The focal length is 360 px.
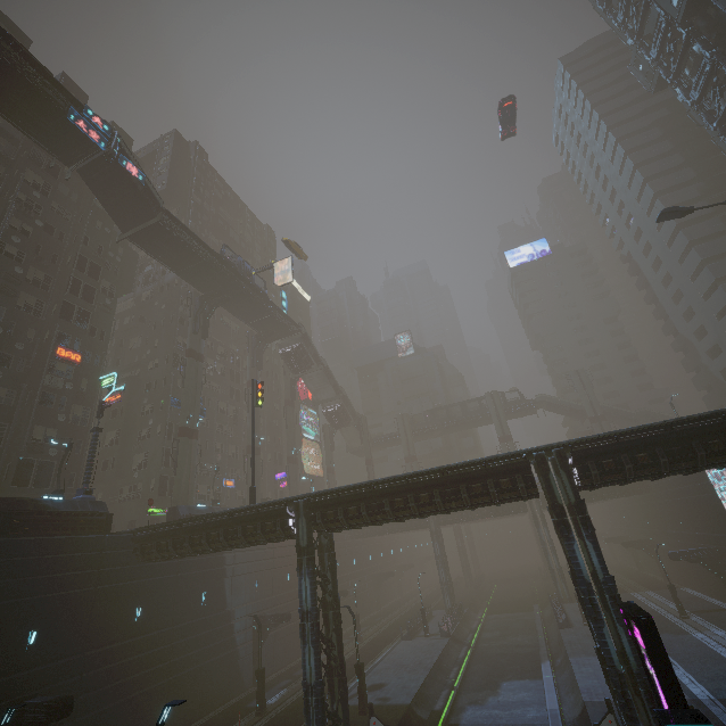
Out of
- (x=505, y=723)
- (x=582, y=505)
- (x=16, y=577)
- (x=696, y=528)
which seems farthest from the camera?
(x=696, y=528)

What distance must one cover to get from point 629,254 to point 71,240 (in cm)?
8013

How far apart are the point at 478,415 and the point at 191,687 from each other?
53273 millimetres

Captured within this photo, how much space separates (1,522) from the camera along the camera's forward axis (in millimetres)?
18766

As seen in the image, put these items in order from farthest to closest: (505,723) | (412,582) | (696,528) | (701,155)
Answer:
(412,582) → (701,155) → (696,528) → (505,723)

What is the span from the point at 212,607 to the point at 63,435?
1919cm

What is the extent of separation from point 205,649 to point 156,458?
778 inches

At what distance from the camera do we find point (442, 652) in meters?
31.9

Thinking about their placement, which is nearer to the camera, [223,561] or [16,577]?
[16,577]

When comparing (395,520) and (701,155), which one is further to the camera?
(701,155)

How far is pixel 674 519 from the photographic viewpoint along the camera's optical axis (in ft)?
129

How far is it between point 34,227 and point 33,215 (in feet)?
3.30

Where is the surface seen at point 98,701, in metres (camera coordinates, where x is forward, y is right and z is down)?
(20.08, -14.61, 18.69)

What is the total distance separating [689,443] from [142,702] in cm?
3292

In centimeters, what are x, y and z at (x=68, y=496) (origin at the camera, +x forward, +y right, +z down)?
(3165, -2560, 1164)

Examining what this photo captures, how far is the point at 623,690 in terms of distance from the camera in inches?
540

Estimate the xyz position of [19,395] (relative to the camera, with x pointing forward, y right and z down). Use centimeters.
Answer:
(3042, -2870, 272)

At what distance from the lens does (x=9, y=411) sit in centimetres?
2945

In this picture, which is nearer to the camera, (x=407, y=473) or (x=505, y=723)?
(x=407, y=473)

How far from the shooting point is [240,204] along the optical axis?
75873 mm

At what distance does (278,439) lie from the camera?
61454 millimetres

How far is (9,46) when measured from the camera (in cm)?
2438

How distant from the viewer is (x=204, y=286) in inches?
1658
